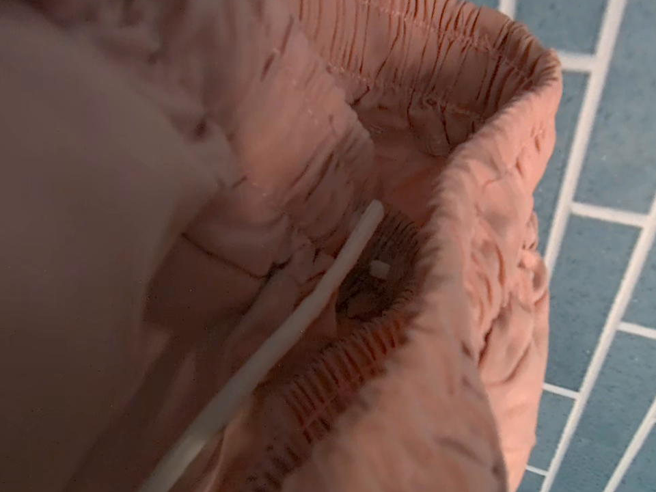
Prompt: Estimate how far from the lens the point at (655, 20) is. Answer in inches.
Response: Approximately 6 inches.

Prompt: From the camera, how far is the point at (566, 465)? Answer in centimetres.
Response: Approximately 30 centimetres.

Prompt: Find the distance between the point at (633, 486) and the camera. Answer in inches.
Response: Looks like 11 inches.

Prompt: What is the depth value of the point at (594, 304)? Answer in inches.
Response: The depth is 9 inches.

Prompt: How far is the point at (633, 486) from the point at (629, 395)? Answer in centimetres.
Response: About 9 centimetres, straight-line.

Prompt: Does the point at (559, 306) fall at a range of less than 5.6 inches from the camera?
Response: No.

